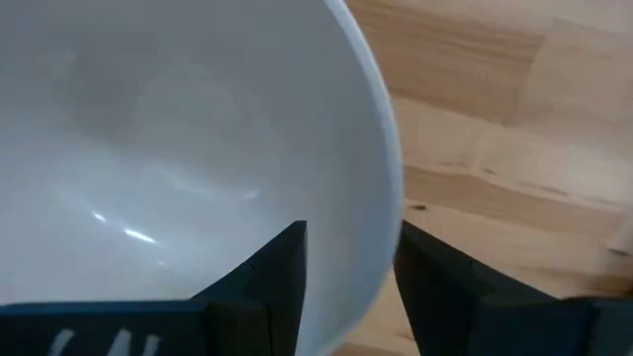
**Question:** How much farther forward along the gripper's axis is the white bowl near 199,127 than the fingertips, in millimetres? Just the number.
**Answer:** 45

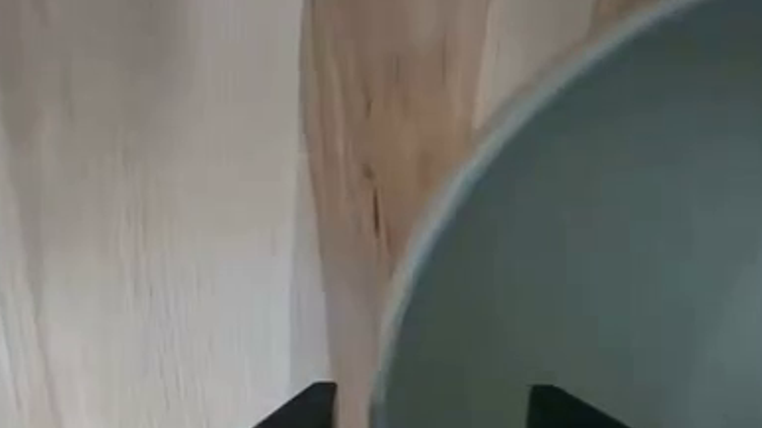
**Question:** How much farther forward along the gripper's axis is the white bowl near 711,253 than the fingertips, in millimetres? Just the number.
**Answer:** 59

